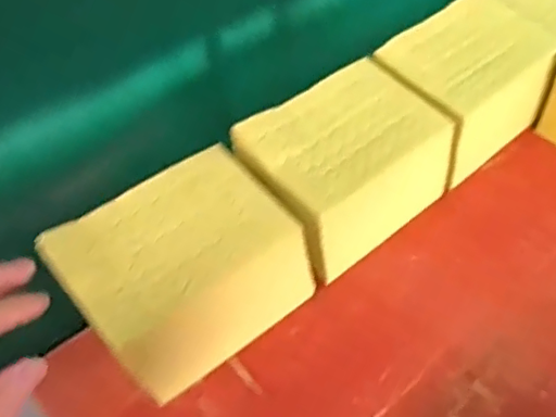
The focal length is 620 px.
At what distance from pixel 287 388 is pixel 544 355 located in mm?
233

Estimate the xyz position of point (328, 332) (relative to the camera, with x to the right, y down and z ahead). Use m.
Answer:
(0.046, 0.112, 0.555)

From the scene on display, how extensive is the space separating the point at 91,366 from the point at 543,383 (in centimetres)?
38.6

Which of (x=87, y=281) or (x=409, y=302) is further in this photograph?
(x=409, y=302)

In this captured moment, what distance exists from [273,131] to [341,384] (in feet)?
0.740

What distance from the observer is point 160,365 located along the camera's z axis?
0.496 m

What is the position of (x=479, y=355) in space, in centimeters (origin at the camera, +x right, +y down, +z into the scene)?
(17.8, 13.0, 53.2)

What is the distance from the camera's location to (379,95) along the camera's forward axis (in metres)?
0.569

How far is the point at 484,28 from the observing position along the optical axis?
0.624 metres

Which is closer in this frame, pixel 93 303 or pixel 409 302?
pixel 93 303

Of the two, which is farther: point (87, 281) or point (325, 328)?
point (325, 328)

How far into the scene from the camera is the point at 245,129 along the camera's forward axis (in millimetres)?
540

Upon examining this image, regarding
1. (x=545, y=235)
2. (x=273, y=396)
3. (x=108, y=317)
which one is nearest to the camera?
(x=108, y=317)

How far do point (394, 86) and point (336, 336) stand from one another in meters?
0.235

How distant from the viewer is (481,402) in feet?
1.672

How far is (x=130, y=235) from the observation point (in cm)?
49.2

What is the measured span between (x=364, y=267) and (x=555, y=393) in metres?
0.205

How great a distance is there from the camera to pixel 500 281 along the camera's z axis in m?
0.575

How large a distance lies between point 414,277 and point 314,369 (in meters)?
0.129

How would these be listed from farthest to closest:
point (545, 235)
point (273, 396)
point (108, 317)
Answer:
point (545, 235), point (273, 396), point (108, 317)

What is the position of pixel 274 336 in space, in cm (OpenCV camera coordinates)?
(-0.3, 11.3, 55.5)

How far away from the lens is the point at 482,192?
62.5 centimetres

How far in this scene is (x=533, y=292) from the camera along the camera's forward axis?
0.568m
